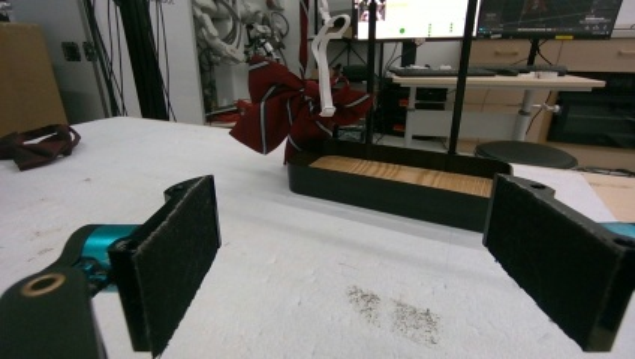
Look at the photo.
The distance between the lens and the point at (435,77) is 1388mm.
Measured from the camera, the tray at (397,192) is 268mm away.
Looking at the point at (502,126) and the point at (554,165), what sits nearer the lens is the point at (554,165).
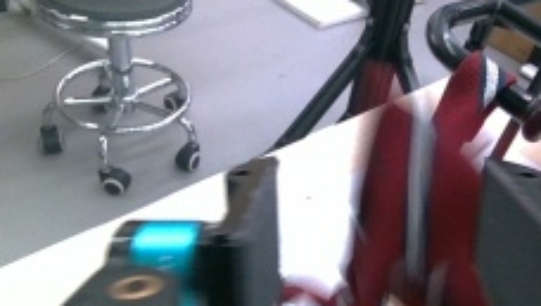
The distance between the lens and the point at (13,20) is 1799mm.
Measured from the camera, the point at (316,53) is 1867mm away.
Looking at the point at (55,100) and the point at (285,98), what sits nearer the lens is the point at (55,100).
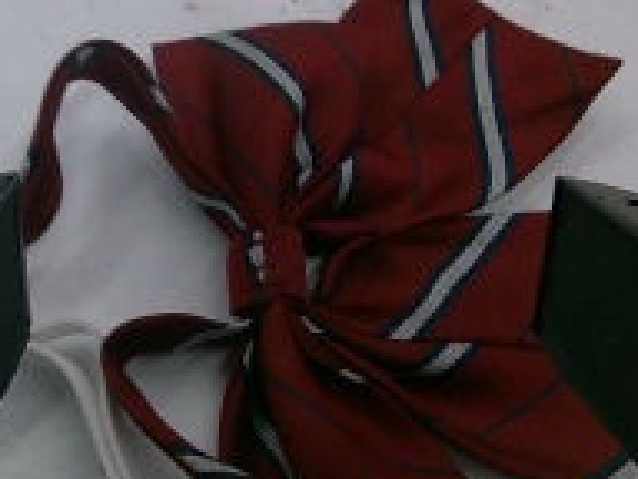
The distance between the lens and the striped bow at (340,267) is 155mm.
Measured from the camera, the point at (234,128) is 156mm away.
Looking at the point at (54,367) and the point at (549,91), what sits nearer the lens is the point at (54,367).
